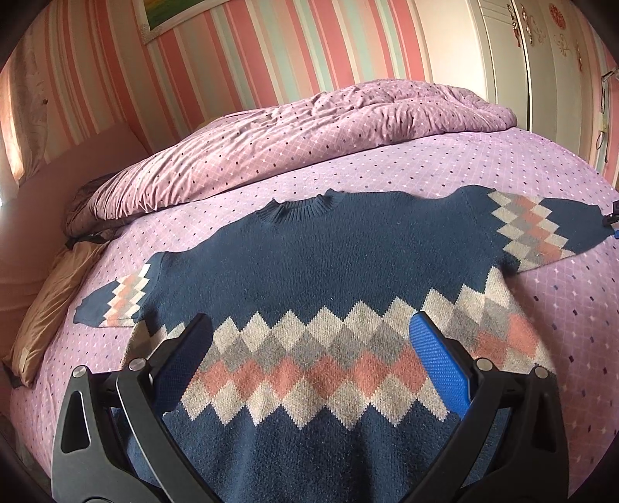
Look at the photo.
Question: What depth does the camera see the spot at pixel <183, 118> at? I need it in millimeters. Answer in JSON.
Answer: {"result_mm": 1350}

Question: Could you estimate how far the spot at pixel <189, 103> is from the camera? I need it in millimeters. Answer in JSON.
Answer: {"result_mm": 1283}

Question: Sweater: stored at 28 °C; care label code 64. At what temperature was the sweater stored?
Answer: 28 °C

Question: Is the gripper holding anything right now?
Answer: No, its jaws are open and empty.

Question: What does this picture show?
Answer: It shows a dark blue knit sweater with a diamond pattern laid out on a bed, seen from just behind a gripper's open jaws.

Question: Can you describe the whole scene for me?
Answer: A dark blue sweater with bands of cream, grey and salmon diamonds is spread out on a bed with a pinkish-purple patterned sheet. A bunched-up quilt lies across the bed behind it, in front of a striped wall and a pale cabinet. Two dark gripper fingers with blue pads reach in from the bottom of the view.

Question: The spot at pixel <442, 387> and the rumpled purple quilt at pixel <310, 132>: distance? I need it in millimeters. Answer in JSON.
Answer: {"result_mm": 692}

Question: What's the z-distance of the rumpled purple quilt at pixel <310, 132> from the camera? I need it in millimeters. Answer in JSON.
Answer: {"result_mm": 640}

